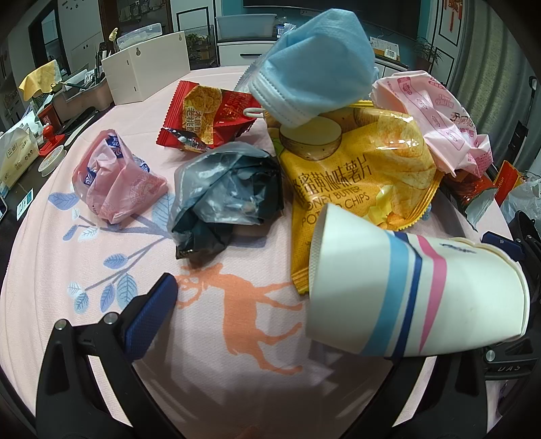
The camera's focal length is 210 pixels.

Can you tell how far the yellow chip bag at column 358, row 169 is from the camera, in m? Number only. 0.11
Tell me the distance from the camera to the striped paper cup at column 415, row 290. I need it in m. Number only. 0.05
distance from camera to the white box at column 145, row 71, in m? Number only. 0.27
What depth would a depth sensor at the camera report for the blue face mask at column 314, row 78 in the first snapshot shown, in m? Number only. 0.08
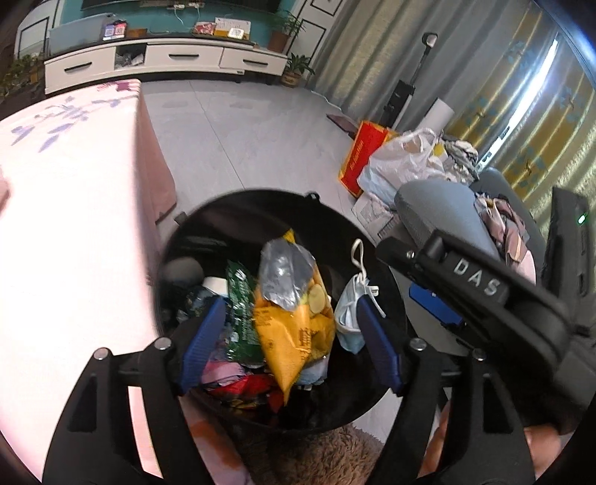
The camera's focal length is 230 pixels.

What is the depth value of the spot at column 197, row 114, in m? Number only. 1.07
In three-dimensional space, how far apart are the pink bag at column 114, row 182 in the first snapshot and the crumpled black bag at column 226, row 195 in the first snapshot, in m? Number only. 0.09
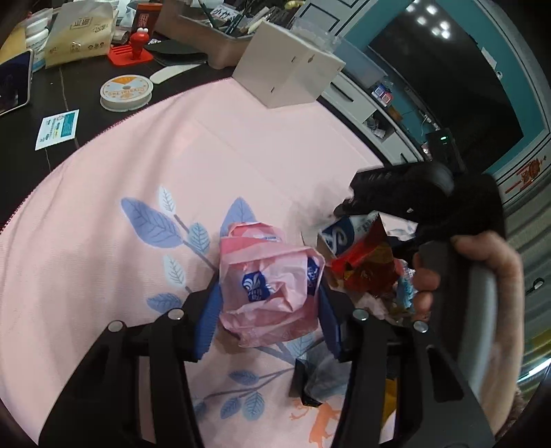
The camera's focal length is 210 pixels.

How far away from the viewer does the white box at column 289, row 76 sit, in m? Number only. 0.25
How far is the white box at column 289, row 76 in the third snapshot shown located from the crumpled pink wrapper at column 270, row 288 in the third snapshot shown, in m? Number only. 0.28
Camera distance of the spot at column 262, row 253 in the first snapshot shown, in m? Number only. 0.13
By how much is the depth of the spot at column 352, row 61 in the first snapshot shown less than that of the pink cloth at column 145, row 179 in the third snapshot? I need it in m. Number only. 0.08
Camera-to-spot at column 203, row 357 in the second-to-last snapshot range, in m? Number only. 0.08
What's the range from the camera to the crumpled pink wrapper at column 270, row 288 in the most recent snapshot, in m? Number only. 0.10
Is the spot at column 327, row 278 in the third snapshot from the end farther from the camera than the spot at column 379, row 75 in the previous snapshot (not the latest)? No
